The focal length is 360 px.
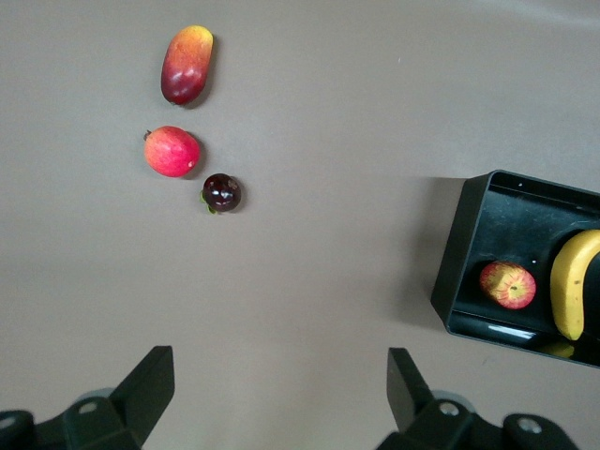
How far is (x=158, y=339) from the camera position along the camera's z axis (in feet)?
2.110

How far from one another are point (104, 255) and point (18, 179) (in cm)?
19.2

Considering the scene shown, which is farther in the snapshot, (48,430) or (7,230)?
(7,230)

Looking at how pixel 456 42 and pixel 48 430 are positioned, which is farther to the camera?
pixel 456 42

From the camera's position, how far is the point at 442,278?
0.589 meters

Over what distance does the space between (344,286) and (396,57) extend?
380 mm

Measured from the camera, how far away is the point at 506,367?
2.077ft

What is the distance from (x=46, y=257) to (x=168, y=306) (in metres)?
0.229

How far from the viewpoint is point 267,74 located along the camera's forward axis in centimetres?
57.9

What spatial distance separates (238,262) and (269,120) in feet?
0.790

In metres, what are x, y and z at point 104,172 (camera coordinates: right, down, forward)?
(-0.334, -0.095, 0.608)

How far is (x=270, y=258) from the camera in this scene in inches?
24.30

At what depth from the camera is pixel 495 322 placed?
0.620 meters

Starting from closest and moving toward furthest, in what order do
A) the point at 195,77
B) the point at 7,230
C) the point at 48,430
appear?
the point at 48,430
the point at 195,77
the point at 7,230

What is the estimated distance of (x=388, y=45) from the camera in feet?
1.867

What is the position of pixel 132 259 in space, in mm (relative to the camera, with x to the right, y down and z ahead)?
(-294, 52, 625)

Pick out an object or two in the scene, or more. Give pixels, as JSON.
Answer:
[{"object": "box", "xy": [469, 254]}]

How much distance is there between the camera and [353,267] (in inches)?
24.22
